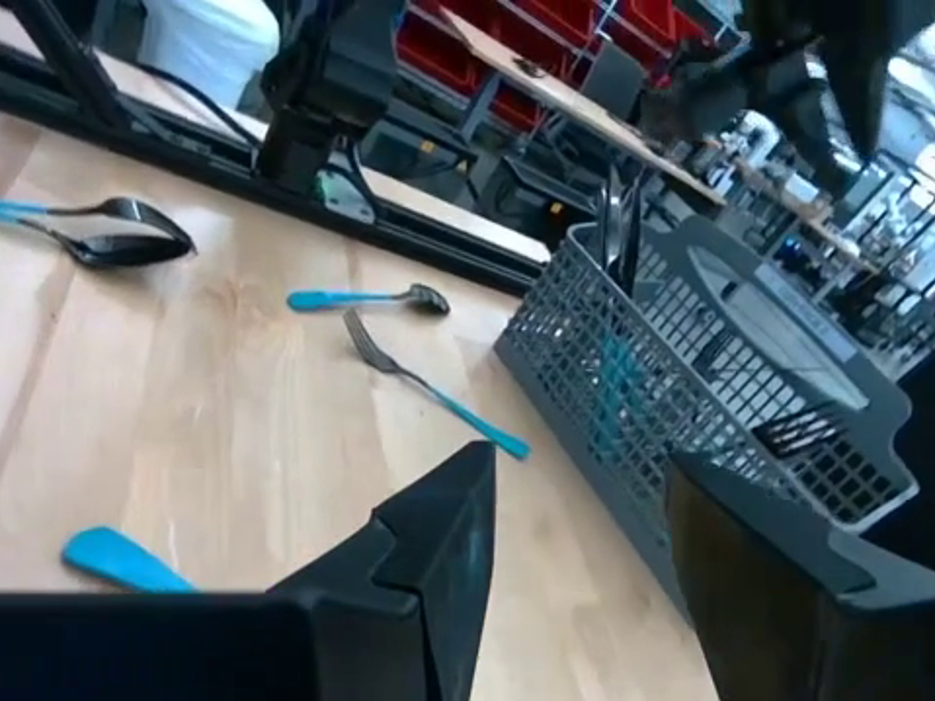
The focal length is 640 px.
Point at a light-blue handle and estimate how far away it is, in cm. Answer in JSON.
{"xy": [100, 553], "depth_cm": 25.8}
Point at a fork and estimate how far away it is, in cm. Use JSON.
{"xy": [379, 360], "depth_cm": 47.3}
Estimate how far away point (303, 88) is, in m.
0.50
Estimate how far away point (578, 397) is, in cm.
52.1
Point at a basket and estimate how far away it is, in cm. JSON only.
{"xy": [656, 371], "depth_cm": 47.2}
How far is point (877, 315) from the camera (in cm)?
508.5
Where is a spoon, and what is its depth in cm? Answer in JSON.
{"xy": [426, 301], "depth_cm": 57.6}
